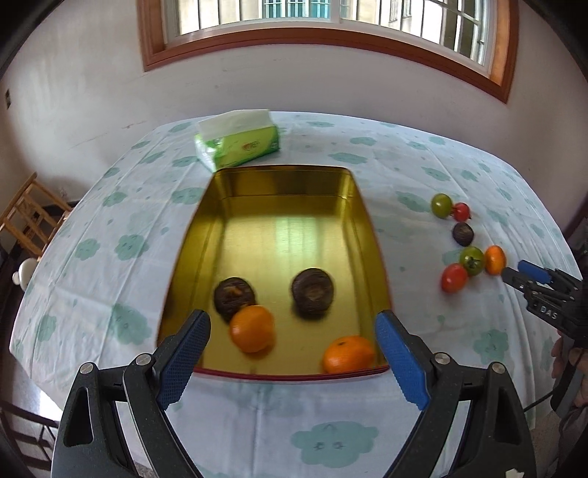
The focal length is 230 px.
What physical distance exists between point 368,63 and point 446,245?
2.334 feet

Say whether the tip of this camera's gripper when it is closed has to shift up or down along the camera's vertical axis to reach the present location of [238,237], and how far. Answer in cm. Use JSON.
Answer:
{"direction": "up", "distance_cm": 4.9}

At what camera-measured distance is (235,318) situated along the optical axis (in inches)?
6.63

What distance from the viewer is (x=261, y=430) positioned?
136 mm

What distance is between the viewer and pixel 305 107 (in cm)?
72.5

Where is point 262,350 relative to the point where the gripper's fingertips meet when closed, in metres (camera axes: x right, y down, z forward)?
(-0.025, 0.052, 0.050)

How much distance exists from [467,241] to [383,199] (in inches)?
5.47

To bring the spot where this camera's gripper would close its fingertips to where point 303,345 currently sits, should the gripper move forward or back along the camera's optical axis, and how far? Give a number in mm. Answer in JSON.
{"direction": "forward", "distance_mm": 54}

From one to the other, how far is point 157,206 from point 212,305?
204mm

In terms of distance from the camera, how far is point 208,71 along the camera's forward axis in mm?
618

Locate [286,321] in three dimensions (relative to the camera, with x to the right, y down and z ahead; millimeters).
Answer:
(-5, 65, 198)

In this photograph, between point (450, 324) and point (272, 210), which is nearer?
point (450, 324)

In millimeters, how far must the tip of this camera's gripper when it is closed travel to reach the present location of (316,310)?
65

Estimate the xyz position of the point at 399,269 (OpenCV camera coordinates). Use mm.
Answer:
(120, 22, 233)

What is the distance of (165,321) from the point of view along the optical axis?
14.9cm

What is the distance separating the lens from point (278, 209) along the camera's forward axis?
0.288 m

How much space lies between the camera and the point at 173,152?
16.59 inches

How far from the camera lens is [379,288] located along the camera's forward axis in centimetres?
18.4

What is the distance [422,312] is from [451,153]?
497 millimetres

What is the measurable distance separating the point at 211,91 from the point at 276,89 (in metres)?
0.260

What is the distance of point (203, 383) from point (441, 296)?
0.256 metres

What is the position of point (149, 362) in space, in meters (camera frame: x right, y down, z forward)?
(-0.053, 0.041, 0.064)

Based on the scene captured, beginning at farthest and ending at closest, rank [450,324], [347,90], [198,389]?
[347,90], [450,324], [198,389]

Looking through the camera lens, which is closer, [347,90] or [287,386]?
[287,386]

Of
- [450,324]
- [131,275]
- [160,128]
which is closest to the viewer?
[450,324]

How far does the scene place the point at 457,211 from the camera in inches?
10.95

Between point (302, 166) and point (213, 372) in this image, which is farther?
point (302, 166)
